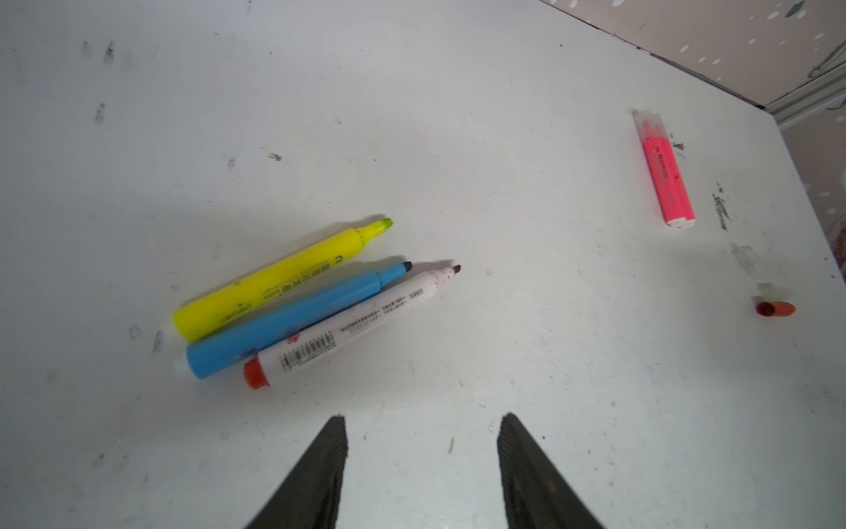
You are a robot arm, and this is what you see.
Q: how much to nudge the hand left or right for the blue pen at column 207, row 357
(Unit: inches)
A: 3.7 in left
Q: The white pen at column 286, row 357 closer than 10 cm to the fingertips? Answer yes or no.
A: yes
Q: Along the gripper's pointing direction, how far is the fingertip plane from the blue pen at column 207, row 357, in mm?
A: ~39 mm
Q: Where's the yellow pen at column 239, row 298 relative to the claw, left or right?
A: left
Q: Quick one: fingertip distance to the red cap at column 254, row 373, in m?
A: ~0.086 m
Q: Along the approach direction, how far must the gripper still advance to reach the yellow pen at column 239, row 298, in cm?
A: ~6.0 cm
